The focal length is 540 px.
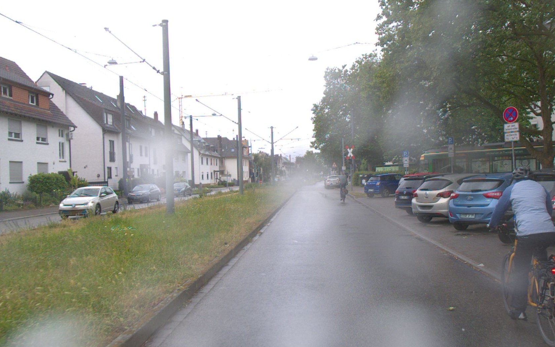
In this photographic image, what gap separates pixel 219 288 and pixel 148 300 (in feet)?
5.30

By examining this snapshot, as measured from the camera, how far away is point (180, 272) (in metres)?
7.85

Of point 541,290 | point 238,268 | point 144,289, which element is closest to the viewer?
point 541,290

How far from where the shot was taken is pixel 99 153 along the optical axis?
183 feet

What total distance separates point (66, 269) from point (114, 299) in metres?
2.49

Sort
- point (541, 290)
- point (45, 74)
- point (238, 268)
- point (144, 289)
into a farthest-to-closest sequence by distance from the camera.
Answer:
point (45, 74), point (238, 268), point (144, 289), point (541, 290)

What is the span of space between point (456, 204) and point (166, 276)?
916cm

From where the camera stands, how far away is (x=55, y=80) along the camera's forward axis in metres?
56.0

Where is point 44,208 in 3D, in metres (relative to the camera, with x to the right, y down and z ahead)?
(-15.89, 2.28, 37.15)

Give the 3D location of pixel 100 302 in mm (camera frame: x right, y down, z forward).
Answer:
(-1798, 1248, 5521)

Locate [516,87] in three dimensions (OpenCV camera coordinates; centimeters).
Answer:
(1683, -574, 3723)

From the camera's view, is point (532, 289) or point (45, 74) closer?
point (532, 289)

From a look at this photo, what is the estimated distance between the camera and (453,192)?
47.0 feet

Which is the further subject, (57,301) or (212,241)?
(212,241)

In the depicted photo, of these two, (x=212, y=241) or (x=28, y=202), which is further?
(x=28, y=202)

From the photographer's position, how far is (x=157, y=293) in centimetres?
640

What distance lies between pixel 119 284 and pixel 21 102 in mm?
39735

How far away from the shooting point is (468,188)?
14191 mm

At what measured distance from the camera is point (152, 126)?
74288mm

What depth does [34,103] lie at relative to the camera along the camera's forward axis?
144 feet

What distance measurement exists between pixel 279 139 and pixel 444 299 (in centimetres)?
5624

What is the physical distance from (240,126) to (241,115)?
0.74 meters

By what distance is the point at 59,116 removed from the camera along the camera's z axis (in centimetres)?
4688
